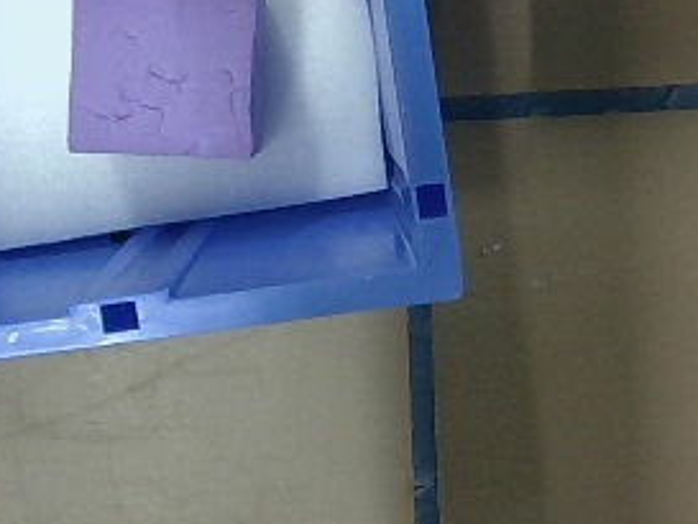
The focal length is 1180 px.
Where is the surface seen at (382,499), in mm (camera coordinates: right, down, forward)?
(14, 99, 502)

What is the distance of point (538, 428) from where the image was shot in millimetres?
495

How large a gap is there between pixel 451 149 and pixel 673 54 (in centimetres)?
9.5

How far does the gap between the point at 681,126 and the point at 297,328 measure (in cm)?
17.4

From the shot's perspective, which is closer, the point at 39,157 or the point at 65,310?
the point at 65,310

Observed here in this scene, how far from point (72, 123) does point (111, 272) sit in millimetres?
51

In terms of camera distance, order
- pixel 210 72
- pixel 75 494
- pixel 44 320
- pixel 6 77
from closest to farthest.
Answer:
pixel 44 320, pixel 210 72, pixel 6 77, pixel 75 494

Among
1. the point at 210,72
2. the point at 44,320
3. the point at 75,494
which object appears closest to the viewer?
the point at 44,320

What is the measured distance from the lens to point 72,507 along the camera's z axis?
19.84 inches

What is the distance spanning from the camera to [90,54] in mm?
385

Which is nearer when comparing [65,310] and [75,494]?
[65,310]

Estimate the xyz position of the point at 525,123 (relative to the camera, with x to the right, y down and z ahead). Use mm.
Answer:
(70, -55, 471)

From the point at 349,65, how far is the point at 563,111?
3.71 inches

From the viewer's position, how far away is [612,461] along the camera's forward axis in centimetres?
49.8

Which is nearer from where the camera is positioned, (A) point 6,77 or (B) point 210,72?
(B) point 210,72

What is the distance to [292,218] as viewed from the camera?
17.31 inches

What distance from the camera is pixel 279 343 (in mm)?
489

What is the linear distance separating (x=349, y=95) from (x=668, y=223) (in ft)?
0.470

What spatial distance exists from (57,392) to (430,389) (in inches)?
6.11

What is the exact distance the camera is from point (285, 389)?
0.493 metres

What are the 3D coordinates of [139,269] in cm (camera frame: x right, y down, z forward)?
(-6.9, 0.2, 38.8)

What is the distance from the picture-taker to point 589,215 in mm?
478

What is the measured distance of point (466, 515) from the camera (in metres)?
0.503
